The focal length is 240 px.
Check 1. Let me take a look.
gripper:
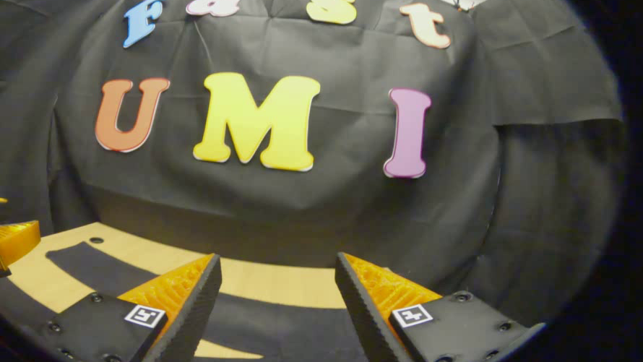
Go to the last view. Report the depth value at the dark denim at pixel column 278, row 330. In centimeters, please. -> The camera is 37.0 centimetres from the dark denim at pixel column 278, row 330.
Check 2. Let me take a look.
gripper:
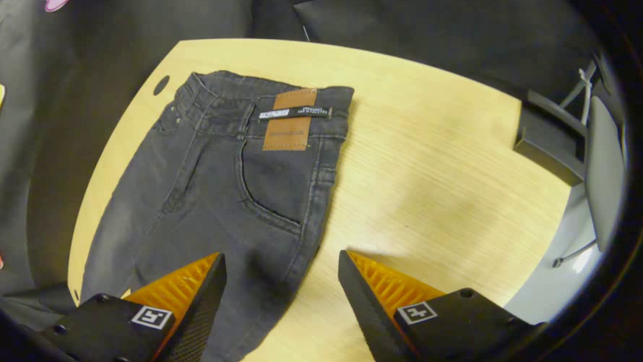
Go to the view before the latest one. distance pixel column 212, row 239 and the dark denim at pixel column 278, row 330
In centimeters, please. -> About 41.2 centimetres.
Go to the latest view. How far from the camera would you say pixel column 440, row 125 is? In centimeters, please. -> That's 14.4 centimetres.
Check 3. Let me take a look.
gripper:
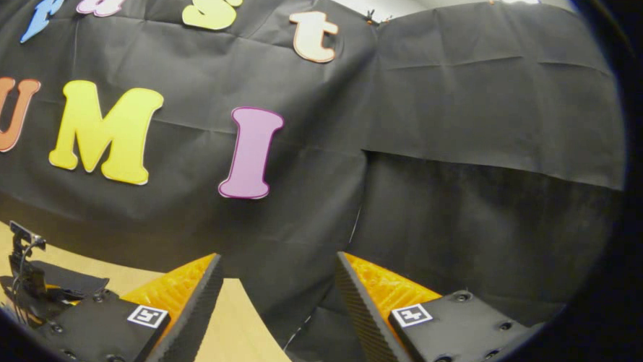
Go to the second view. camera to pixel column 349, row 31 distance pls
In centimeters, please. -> About 65.5 centimetres from the camera.
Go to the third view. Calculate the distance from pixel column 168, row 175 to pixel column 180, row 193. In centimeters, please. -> My estimate is 7.6 centimetres.
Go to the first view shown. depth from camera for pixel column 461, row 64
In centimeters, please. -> The depth is 72.0 centimetres.
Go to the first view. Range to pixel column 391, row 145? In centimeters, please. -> The depth is 70.1 centimetres.
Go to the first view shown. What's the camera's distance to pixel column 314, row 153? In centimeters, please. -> Depth: 67.1 centimetres.
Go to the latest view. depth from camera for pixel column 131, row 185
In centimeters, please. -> Close to 53.2 centimetres.
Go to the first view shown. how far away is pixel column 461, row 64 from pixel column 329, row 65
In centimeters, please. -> Approximately 58.7 centimetres.
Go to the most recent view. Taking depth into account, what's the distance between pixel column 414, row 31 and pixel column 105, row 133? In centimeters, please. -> Roughly 121.6 centimetres.
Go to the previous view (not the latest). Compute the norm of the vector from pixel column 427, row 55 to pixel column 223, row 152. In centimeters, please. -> approx 82.4 centimetres
